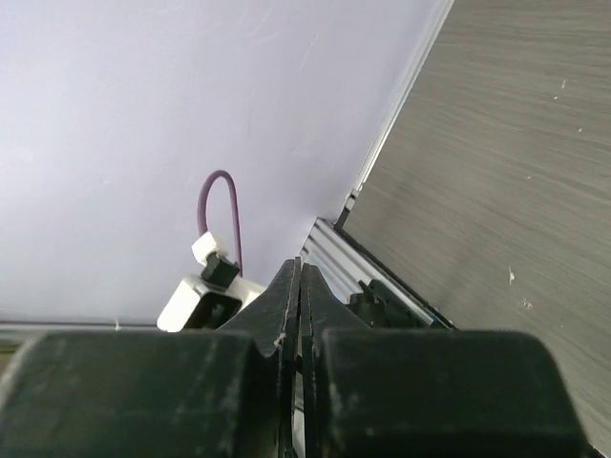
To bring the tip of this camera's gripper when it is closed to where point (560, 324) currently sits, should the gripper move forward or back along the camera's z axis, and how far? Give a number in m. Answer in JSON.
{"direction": "forward", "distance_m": 0.262}

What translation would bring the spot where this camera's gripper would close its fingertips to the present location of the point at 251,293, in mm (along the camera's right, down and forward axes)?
(-35, 26, 106)

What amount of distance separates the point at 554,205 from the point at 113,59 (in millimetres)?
588

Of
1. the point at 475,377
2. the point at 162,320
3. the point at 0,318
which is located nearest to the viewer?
the point at 475,377

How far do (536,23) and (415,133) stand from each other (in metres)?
0.21

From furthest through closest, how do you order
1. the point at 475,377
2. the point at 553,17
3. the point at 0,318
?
1. the point at 0,318
2. the point at 553,17
3. the point at 475,377

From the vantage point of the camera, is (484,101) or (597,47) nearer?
(597,47)

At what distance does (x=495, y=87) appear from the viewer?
0.52 meters

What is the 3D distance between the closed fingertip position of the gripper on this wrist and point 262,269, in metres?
0.66

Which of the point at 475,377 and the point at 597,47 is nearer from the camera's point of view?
the point at 475,377

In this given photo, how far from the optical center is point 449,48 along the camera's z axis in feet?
1.97

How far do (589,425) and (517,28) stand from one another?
49.6 centimetres

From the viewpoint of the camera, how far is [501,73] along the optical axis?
0.52 metres

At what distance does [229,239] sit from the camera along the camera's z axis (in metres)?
0.72

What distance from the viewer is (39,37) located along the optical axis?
44.8 centimetres

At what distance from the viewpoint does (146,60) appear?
0.51 meters

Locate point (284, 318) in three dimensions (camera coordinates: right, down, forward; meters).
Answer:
(-0.005, 0.022, 0.092)

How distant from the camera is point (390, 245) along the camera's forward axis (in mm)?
626

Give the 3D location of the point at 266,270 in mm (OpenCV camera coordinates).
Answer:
(-86, 90, 803)

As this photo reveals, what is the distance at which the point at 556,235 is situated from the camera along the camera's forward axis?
43.0 centimetres

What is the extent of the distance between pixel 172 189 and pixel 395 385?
0.64 m

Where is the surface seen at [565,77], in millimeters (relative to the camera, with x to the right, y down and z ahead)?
(316, -184, 451)

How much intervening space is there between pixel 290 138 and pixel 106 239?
35.6 centimetres

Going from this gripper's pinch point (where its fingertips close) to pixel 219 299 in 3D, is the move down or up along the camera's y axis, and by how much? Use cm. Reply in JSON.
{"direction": "down", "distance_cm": 2.6}

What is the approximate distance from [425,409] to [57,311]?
29.37 inches

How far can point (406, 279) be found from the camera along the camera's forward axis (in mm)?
589

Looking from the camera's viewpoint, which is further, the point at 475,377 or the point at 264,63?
the point at 264,63
